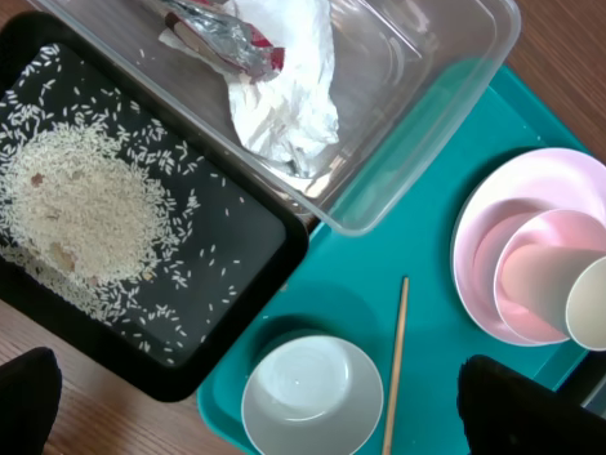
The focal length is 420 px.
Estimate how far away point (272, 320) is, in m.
0.38
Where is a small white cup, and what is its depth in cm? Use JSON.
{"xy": [586, 288], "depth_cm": 31.4}
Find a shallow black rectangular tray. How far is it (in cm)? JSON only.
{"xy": [35, 30], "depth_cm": 31.5}
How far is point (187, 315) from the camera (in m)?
0.37
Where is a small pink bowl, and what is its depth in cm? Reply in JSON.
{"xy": [565, 228], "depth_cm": 36.3}
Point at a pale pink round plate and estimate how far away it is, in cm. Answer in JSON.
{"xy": [553, 178], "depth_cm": 38.7}
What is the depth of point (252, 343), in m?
0.38
